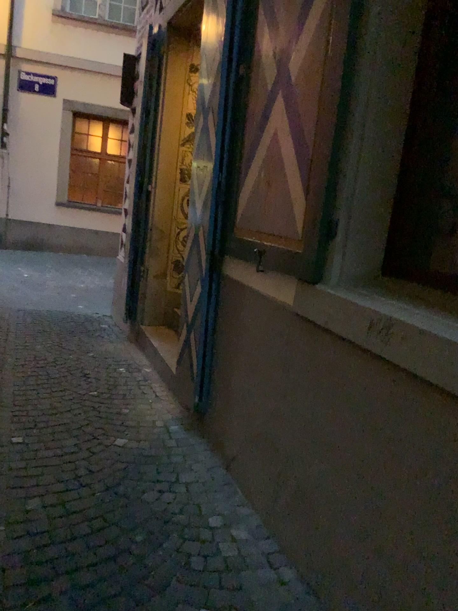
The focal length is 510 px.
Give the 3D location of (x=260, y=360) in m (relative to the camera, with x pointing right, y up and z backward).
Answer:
(0.14, -0.28, -2.29)

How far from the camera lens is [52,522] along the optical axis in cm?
207

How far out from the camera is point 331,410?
69.1 inches

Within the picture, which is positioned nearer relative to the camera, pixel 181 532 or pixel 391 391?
pixel 391 391

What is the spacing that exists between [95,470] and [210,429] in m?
0.69

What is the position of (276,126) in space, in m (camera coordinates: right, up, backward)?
(0.21, 0.73, -2.15)

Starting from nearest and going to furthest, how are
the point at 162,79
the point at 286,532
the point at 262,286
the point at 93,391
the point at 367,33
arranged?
the point at 367,33, the point at 286,532, the point at 262,286, the point at 93,391, the point at 162,79

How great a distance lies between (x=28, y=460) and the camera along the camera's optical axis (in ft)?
8.36

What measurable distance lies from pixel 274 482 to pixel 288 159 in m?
1.33

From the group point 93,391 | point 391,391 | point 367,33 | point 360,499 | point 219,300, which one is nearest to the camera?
point 391,391

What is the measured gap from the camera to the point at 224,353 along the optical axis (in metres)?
2.70

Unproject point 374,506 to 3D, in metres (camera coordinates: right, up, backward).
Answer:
(0.44, -0.63, -1.53)

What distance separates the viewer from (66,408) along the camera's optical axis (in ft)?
10.6

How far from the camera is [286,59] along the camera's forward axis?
2.10 meters

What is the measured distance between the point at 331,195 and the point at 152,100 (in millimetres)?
3038

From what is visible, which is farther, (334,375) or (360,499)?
(334,375)

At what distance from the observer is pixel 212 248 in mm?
2725

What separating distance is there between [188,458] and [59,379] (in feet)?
4.78

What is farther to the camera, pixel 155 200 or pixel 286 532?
pixel 155 200

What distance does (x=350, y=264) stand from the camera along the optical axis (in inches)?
72.1

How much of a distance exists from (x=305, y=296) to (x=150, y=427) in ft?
5.17

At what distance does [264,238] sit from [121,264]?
2.67m

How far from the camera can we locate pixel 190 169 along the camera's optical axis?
2.96 m
